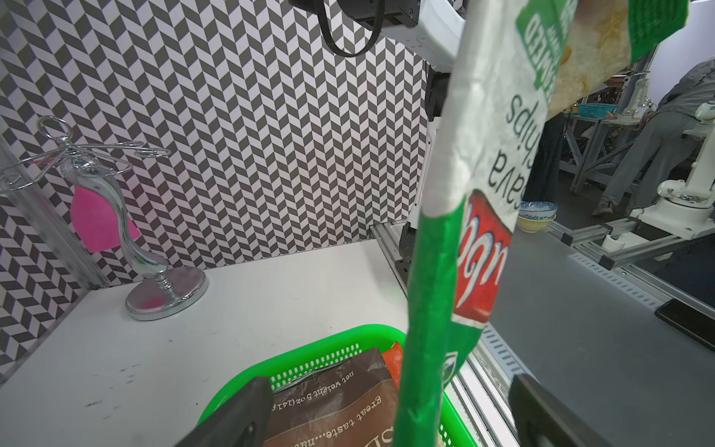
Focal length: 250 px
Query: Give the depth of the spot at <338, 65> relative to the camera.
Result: 22.4 inches
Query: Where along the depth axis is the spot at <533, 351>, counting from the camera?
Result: 17.0 inches
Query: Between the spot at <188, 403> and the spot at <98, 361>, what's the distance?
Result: 8.4 inches
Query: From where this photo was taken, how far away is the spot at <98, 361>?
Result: 17.2 inches
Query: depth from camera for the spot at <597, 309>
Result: 19.7 inches
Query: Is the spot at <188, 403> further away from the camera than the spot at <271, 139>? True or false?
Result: false
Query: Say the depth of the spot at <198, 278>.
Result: 22.4 inches
